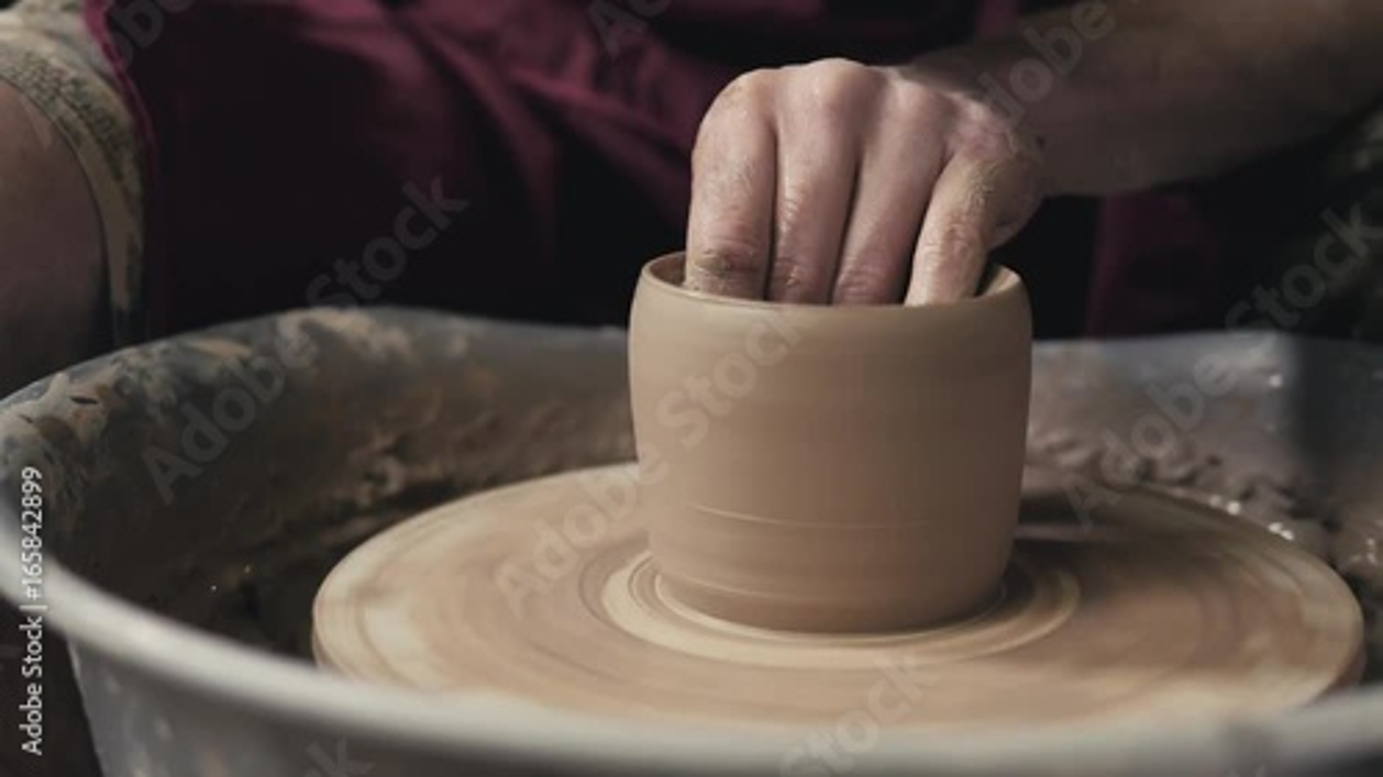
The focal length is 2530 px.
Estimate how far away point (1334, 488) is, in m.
0.822
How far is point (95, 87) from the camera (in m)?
0.829
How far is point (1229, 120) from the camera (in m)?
0.873
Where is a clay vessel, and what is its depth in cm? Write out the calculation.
Pixel: (828, 452)
Edges: (634, 429), (1019, 471)
Size in the image = sqrt((1019 - 634)**2 + (471 - 429)**2) = 387 px
Real size ~ 10.0 cm
Depth = focal length * real size / size in the image = 2530 * 10.0 / 387 = 65.4 cm
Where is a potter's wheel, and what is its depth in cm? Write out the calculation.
Pixel: (988, 667)
Edges: (316, 609), (1353, 634)
Size in the image = sqrt((1353 - 316)**2 + (634 - 609)**2) = 1037 px
Real size ~ 27.6 cm
Depth = focal length * real size / size in the image = 2530 * 27.6 / 1037 = 67.3 cm
